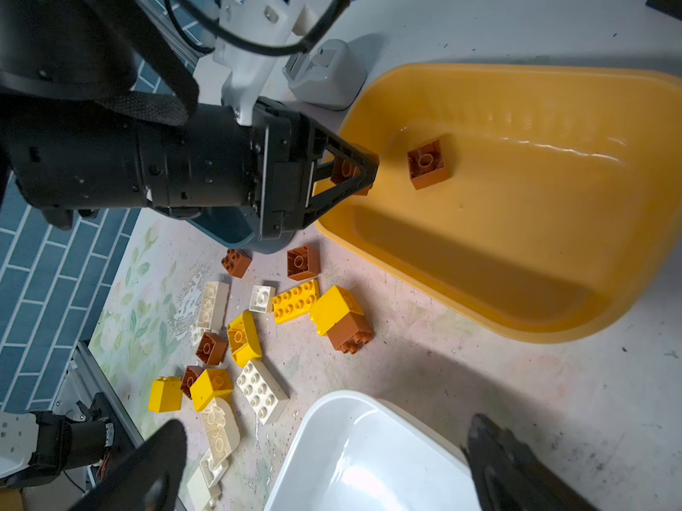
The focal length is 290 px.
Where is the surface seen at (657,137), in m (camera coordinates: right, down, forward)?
(0.202, -0.071, 0.203)

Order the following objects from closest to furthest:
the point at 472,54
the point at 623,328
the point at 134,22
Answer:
the point at 134,22 < the point at 623,328 < the point at 472,54

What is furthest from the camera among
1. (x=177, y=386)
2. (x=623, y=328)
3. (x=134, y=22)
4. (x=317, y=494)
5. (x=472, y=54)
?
(x=177, y=386)

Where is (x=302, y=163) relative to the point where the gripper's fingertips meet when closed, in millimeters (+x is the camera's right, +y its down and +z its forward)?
(-14, -101, 67)

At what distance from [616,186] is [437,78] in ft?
0.515

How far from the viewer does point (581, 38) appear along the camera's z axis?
271mm

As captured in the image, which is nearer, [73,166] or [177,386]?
[73,166]

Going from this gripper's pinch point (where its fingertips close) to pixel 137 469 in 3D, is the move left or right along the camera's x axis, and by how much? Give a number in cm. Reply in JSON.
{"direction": "left", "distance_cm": 4.3}

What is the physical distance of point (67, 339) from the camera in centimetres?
63.4

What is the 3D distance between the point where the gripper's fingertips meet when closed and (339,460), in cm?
21.2

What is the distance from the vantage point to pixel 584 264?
0.728 feet

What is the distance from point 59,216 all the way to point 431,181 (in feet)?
0.913

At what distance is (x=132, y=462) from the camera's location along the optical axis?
0.068 metres

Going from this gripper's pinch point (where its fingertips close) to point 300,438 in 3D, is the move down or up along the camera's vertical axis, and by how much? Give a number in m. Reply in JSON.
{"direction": "down", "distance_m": 0.083}

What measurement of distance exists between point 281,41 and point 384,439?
0.911ft

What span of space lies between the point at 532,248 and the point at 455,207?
0.070m

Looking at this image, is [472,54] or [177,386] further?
[177,386]

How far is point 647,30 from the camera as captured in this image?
0.248 m

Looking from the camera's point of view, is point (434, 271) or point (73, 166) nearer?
point (73, 166)

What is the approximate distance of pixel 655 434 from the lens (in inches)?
7.20

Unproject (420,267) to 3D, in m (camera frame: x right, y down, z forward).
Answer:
(0.074, 0.012, 0.279)

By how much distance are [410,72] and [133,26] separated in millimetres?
237

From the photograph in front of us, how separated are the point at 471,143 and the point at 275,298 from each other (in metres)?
0.262

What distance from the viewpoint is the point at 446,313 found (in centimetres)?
25.9

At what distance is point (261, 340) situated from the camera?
1.182 feet

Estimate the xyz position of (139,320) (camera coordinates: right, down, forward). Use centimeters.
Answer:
(-39.5, 12.0, 53.1)

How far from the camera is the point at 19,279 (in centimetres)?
55.3
